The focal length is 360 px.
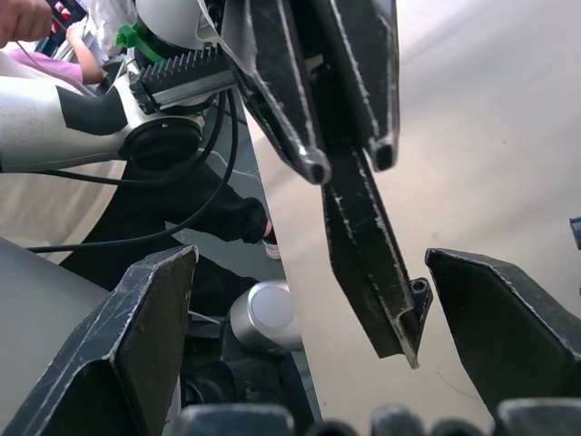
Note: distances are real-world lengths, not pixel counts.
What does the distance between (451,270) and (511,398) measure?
29 mm

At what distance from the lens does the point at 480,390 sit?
0.081m

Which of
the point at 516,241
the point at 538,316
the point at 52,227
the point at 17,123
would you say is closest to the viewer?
the point at 538,316

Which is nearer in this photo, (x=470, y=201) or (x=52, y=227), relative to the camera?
(x=470, y=201)

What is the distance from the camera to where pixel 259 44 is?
0.069m

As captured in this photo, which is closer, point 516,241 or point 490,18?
point 516,241

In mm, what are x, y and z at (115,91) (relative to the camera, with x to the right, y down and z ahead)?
(-132, -94, 262)

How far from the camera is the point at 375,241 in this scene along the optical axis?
77 mm

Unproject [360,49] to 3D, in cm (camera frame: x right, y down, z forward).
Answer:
(1.2, -3.1, 6.5)

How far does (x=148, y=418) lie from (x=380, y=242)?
57mm

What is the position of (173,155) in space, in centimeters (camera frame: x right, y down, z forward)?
(-9.8, -5.1, 29.1)

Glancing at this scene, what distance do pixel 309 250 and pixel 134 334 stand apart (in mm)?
227

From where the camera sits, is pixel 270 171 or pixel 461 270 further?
pixel 270 171

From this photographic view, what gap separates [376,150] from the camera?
0.062 m

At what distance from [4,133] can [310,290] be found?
0.238 metres

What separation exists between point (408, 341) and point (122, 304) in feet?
0.223

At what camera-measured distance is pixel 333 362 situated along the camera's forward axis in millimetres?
231

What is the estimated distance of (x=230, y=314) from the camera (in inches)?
18.54

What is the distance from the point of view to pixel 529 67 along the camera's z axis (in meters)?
0.237

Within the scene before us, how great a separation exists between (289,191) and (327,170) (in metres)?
0.261

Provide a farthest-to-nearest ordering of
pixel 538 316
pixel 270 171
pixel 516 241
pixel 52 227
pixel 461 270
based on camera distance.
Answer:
pixel 52 227 > pixel 270 171 > pixel 516 241 > pixel 461 270 > pixel 538 316

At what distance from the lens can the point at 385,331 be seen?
0.091 meters

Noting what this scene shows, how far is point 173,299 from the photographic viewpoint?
8.2cm
